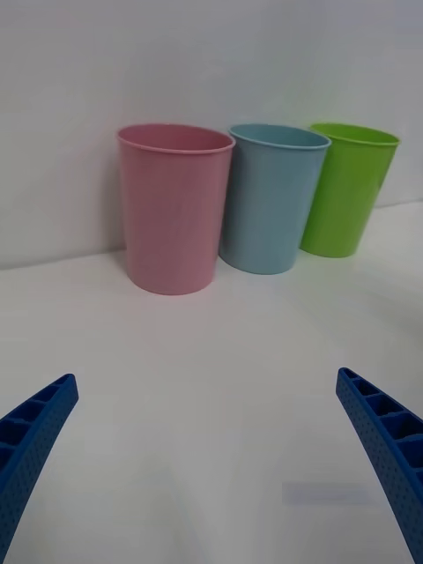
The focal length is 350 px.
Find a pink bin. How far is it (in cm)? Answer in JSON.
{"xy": [172, 212], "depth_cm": 47.0}
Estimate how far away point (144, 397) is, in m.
0.39
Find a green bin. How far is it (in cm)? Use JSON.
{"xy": [347, 190], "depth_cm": 61.7}
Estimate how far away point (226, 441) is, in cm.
35.0
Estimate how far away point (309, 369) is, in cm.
43.8
